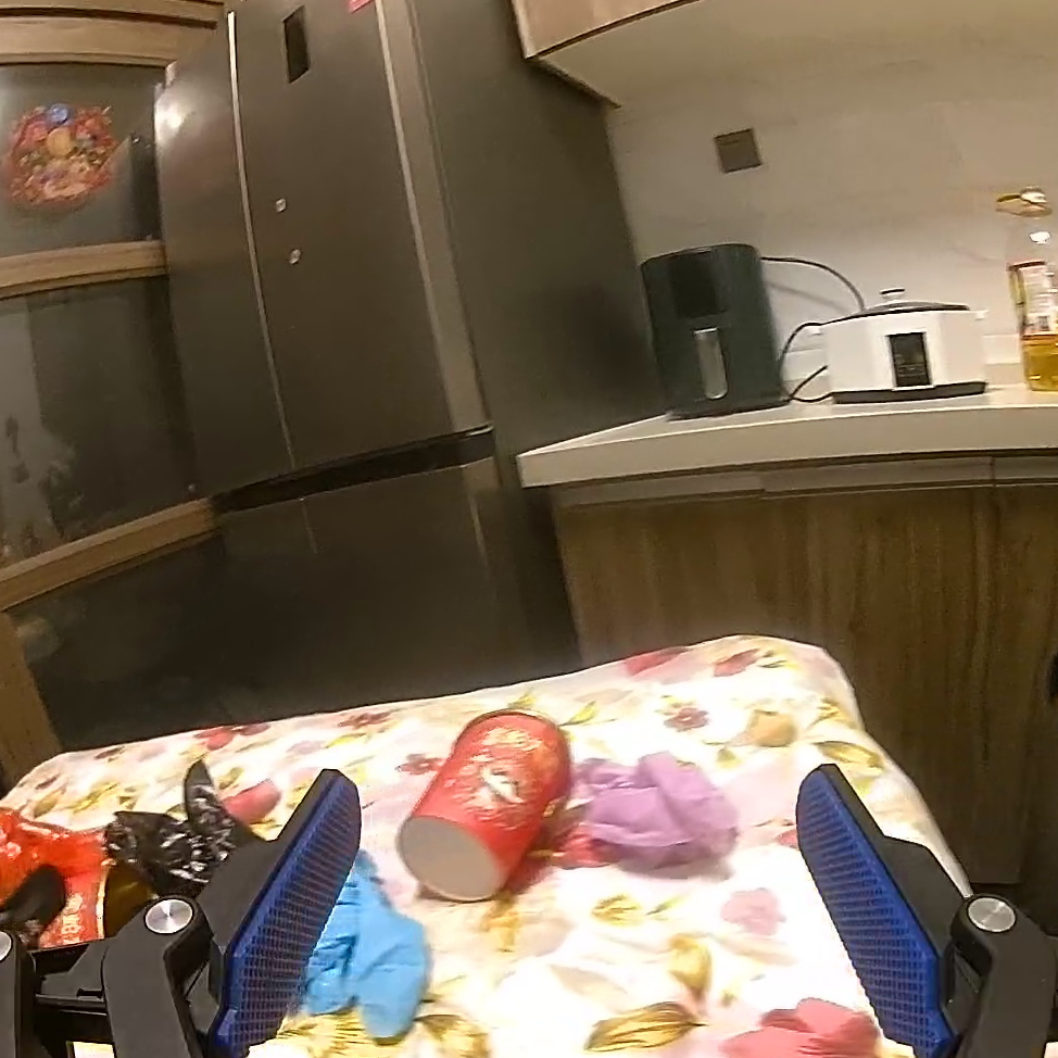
Operator: Would the claim 'the purple trash sits to the left of the glove from the camera's view' be a mistake?
Robot: yes
Operator: If a reach ended at the glove instead of the purple trash, which way must the arm go to fix it, right or left?
Robot: right
Operator: To grab the grey fridge @ <352, 279>, should the gripper move toward the right or left side of the image?
Robot: left
